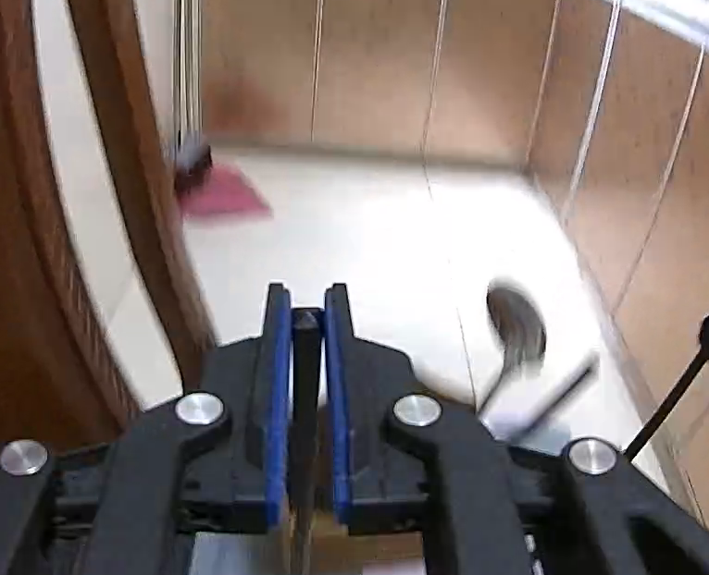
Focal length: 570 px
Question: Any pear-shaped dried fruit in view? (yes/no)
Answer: no

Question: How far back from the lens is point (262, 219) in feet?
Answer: 5.2

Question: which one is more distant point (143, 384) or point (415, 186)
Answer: point (415, 186)

